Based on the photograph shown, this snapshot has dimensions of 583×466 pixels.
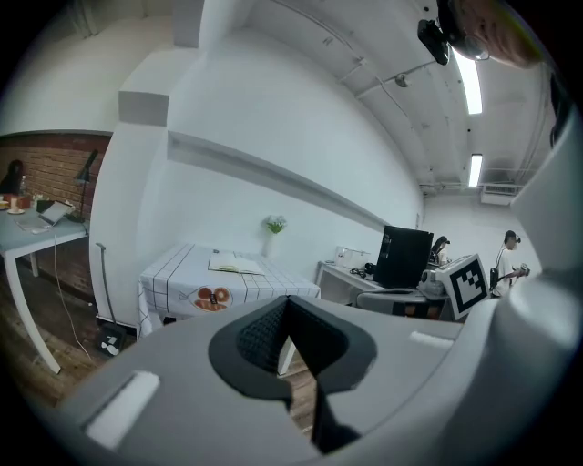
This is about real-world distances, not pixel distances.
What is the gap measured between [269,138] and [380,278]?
4.464 feet

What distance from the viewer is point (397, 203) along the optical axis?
6.916 feet

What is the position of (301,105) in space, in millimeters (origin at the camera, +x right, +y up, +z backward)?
(100, 1144, -984)

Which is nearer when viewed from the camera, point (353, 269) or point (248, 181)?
point (248, 181)

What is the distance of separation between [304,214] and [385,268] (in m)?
0.841

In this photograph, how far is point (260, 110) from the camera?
831 millimetres

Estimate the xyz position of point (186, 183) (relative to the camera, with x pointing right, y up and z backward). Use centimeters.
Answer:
(-72.7, 33.6, -80.3)

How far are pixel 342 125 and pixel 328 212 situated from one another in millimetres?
1016

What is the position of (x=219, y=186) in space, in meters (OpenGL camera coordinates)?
(-0.513, 0.331, -0.920)

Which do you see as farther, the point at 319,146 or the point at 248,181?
the point at 319,146

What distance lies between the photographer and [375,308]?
16.6 cm

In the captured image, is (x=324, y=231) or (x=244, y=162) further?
(x=324, y=231)

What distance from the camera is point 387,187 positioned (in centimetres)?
184.9

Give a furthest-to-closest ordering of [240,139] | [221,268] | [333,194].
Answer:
[333,194] → [240,139] → [221,268]

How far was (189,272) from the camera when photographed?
0.486 meters

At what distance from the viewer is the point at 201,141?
720mm

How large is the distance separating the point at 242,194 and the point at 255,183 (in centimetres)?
13.6

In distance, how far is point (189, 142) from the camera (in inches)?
28.64

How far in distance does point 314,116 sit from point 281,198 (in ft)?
2.846

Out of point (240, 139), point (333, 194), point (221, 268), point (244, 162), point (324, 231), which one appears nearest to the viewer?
point (221, 268)

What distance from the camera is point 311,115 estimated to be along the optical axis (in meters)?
1.048

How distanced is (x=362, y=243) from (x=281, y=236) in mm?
1293

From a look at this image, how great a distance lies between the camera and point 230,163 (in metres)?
0.928
